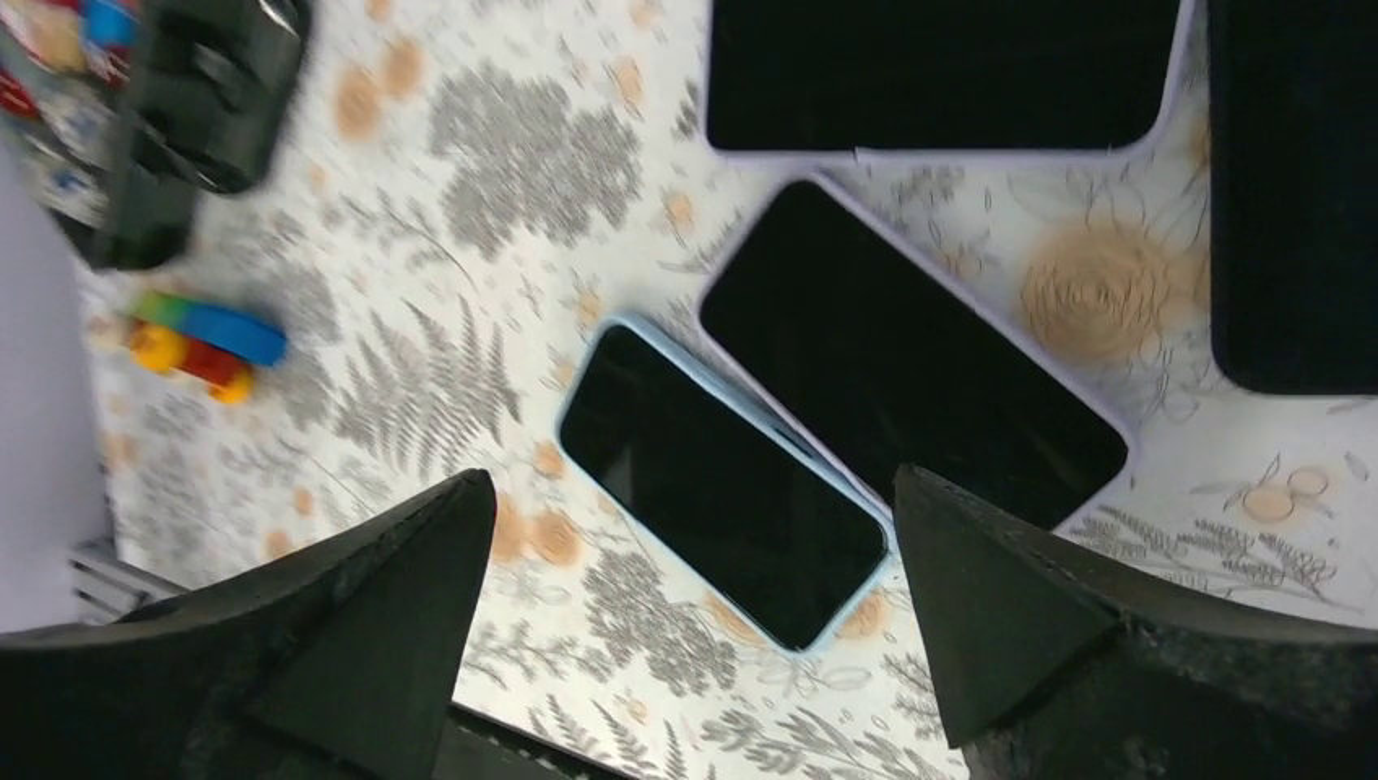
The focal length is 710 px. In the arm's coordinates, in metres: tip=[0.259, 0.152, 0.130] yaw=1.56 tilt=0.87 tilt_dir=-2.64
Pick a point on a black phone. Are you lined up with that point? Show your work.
Black phone: at (878, 361)
Spot straight below the gripper: (860, 409)
Gap right in the image ≈ 0.006 m
Gap up in the image ≈ 0.017 m
Image right, in the arm's axes = (cos(yaw), sin(yaw)) = (cos(1.56), sin(1.56)) = (0.011, 1.000)
Image up, in the arm's axes = (-sin(yaw), cos(yaw)) = (-1.000, 0.011)
Move = gap right × image right + gap up × image up = 0.006 × (0.011, 1.000) + 0.017 × (-1.000, 0.011) = (-0.017, 0.006) m
Goal = tip + move = (0.259, 0.152) + (-0.017, 0.006) = (0.242, 0.158) m
Length of the move = √((-0.017)² + 0.006²) = 0.018 m
Lined up (within 0.02 m)? 0.018 < 0.02, so yes
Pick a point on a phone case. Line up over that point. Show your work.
Phone case: at (762, 421)
Spot straight below the gripper: (860, 409)
Gap right in the image ≈ -0.038 m
Gap up in the image ≈ -0.007 m
Image right, in the arm's axes = (cos(yaw), sin(yaw)) = (cos(1.56), sin(1.56)) = (0.011, 1.000)
Image up, in the arm's axes = (-sin(yaw), cos(yaw)) = (-1.000, 0.011)
Move = gap right × image right + gap up × image up = -0.038 × (0.011, 1.000) + (-0.007) × (-1.000, 0.011) = (0.007, -0.038) m
Goal = tip + move = (0.259, 0.152) + (0.007, -0.038) = (0.266, 0.114) m
Length of the move = √(0.007² + (-0.038)²) = 0.039 m
Lined up before the move (within 0.02 m)? 0.039 ≥ 0.02, so no
